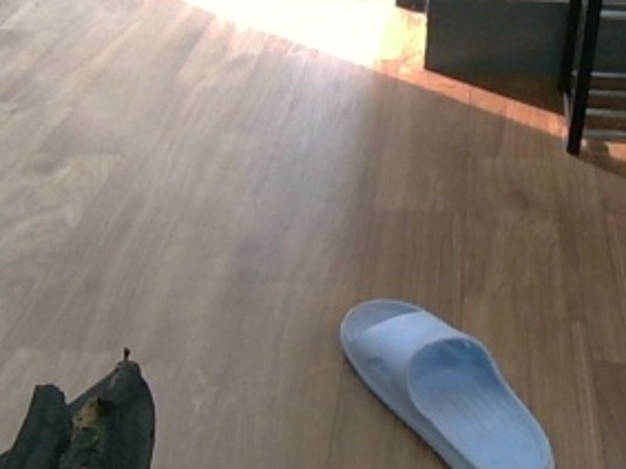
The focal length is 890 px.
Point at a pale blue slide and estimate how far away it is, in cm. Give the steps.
Location: (428, 368)
Edges: (415, 430), (490, 355)
Size in pixels = √((490 - 415)² + (430 - 355)²) = 106 px
Real size ≈ 9.5 cm
Depth = focal length · real size / size in pixels = 890 · 9.5 / 106 = 79.8 cm
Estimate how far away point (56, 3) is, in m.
1.598
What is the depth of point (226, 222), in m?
0.994
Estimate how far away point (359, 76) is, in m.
1.347
